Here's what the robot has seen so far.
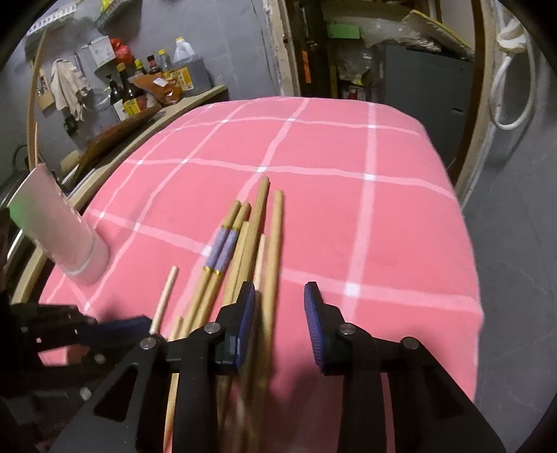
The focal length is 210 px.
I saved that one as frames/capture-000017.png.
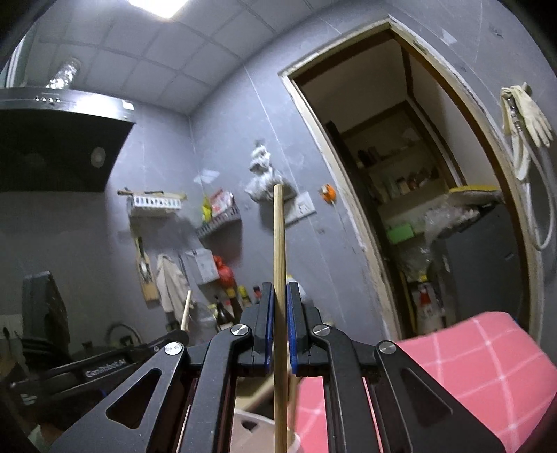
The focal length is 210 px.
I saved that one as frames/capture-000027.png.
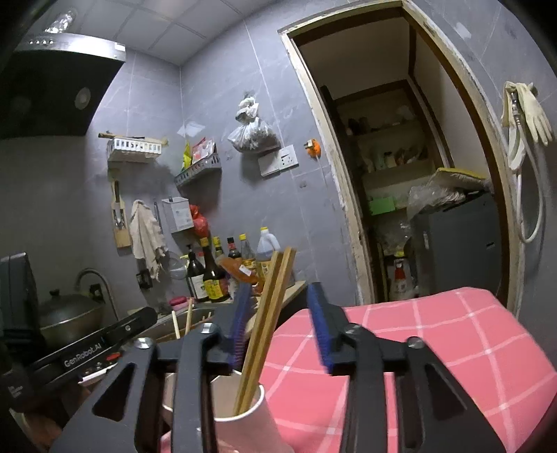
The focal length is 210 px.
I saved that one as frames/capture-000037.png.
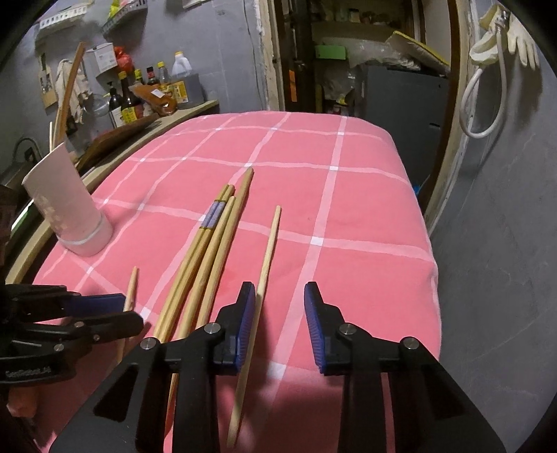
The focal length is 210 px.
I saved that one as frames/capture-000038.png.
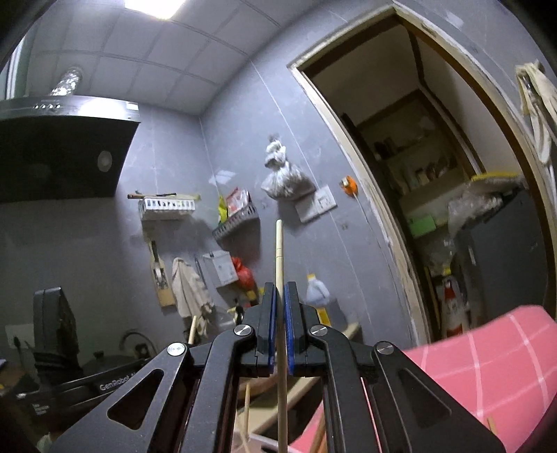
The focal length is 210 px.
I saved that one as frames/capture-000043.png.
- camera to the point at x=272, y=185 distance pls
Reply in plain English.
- 87 cm or so.
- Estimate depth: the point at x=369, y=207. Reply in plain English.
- That's 73 cm.
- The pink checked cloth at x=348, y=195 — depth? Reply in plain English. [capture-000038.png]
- Somewhere near 20 cm.
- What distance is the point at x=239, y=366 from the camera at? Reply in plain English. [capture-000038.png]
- Roughly 7 cm.
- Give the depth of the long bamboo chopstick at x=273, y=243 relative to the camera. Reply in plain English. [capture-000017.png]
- 15 cm or so.
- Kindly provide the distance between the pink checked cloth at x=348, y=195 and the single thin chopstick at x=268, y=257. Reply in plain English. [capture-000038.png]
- That's roughly 10 cm.
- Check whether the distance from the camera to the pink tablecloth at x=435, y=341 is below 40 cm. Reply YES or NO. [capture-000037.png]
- YES.
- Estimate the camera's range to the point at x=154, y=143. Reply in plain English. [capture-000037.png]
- It's roughly 81 cm from the lens.
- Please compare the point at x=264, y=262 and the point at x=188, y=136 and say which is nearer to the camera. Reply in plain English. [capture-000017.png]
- The point at x=264, y=262 is nearer.
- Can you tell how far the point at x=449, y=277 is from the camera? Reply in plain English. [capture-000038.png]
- Maybe 69 cm.
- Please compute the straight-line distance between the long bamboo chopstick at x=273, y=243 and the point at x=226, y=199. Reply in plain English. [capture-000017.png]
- Roughly 7 cm in a straight line.
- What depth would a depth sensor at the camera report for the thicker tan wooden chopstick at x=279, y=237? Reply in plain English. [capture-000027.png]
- Roughly 14 cm.
